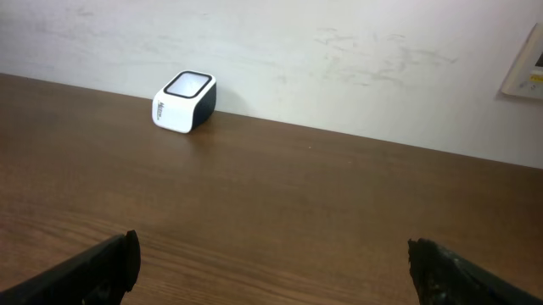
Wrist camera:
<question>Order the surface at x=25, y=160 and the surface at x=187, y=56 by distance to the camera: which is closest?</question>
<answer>The surface at x=25, y=160.</answer>
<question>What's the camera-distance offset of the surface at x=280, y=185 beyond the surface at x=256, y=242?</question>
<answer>Approximately 4.0 inches.</answer>
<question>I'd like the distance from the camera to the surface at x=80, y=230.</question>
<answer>Approximately 12.0 inches.</answer>
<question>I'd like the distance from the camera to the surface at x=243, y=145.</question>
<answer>Approximately 20.4 inches.</answer>
